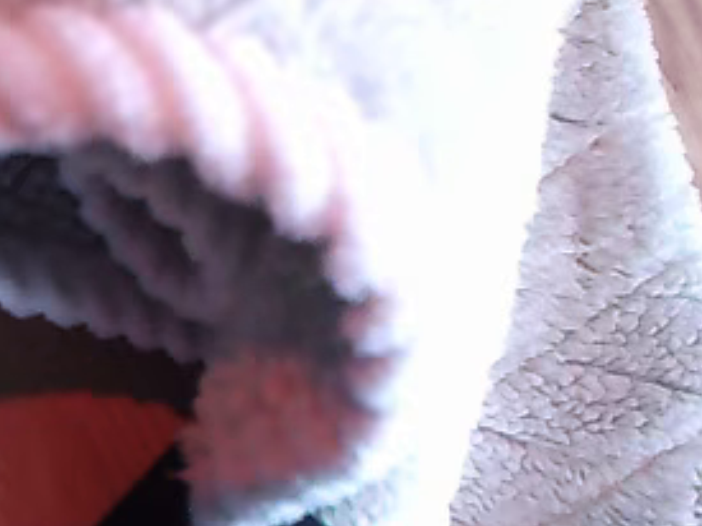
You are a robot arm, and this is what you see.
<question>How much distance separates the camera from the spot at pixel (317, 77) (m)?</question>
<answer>It's about 0.087 m away.</answer>
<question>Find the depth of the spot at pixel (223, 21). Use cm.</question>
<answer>8.4 cm or so.</answer>
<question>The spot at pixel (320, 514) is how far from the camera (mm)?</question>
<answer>Estimated at 113 mm.</answer>
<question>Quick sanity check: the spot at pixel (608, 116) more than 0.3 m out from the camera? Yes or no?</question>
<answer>no</answer>
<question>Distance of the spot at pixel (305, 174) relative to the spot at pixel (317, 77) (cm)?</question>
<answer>It comes to 0.8 cm.</answer>
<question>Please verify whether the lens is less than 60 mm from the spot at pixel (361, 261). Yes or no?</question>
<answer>no</answer>
